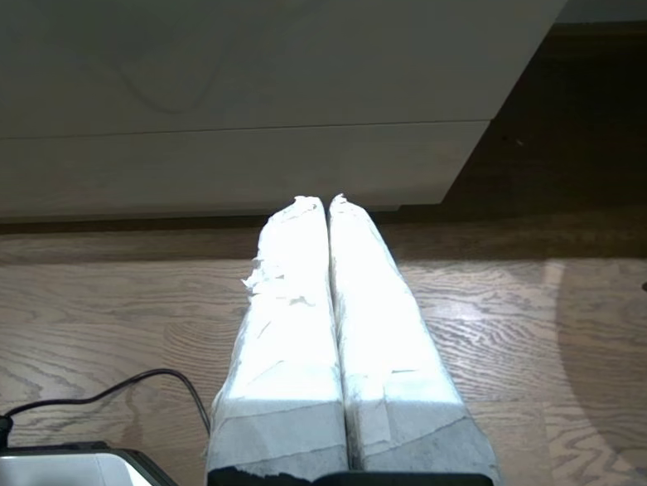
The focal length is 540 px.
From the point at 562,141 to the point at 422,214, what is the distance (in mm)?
287

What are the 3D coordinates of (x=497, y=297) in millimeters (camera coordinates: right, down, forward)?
(275, 87, 887)

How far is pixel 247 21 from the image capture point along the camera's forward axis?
435 mm

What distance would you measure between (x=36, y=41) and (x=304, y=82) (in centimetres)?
24.0

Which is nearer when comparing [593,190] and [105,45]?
[105,45]

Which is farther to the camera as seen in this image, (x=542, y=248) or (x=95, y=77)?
(x=542, y=248)

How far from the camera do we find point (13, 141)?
591 mm

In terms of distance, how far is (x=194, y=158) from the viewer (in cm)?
65.5

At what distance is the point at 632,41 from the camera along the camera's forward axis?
1051 mm

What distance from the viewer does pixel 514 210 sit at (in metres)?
0.94

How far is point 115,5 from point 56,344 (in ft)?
2.05

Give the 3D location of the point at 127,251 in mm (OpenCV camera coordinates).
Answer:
(-337, 15, 898)

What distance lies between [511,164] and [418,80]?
0.50 m

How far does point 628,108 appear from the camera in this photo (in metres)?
1.01

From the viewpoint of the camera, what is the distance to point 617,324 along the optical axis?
88.0 cm

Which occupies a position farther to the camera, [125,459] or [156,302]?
[156,302]

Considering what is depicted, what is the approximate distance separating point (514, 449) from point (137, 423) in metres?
0.57

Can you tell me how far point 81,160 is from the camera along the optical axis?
0.65 meters

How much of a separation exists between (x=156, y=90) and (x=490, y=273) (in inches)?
24.02

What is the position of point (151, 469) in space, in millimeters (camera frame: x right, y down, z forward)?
(-192, 251, 580)

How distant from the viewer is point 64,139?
0.59 meters
